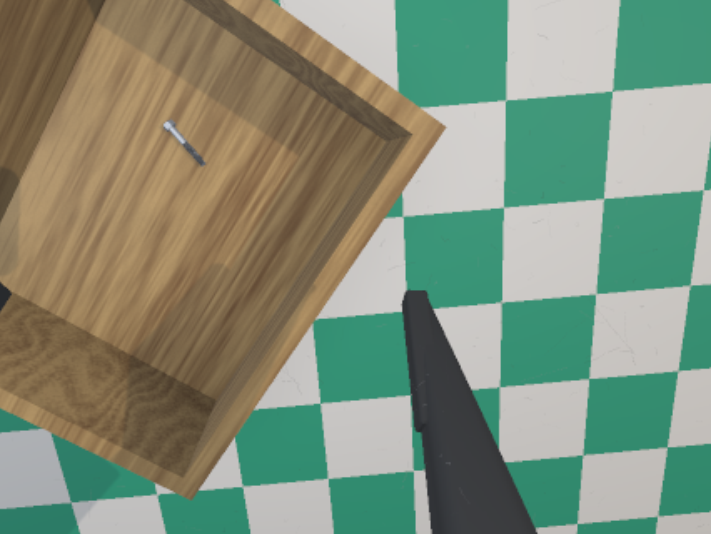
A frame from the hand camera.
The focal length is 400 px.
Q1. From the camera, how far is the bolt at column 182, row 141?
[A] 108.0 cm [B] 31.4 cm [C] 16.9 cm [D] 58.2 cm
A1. C

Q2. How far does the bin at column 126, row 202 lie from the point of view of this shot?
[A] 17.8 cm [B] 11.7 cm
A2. A

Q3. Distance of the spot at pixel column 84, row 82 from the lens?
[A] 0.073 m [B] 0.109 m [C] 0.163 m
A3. C

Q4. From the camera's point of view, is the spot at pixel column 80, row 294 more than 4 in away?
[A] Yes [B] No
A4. A

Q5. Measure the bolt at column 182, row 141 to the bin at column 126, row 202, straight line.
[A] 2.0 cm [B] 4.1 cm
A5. B

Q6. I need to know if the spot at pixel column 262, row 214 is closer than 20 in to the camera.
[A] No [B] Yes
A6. B

